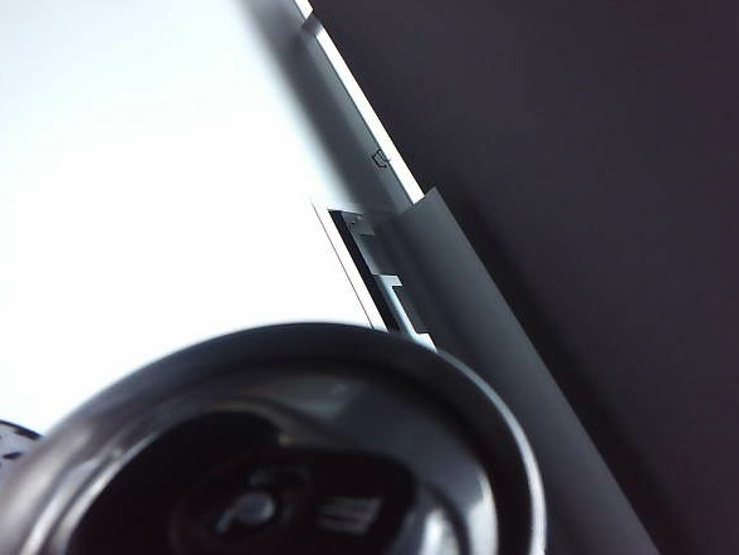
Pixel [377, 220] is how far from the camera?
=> 525 millimeters
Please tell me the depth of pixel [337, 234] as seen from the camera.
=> 469 millimeters
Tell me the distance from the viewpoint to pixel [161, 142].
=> 400 millimeters
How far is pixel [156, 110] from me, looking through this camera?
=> 419 millimeters
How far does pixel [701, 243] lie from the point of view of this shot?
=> 384 millimeters
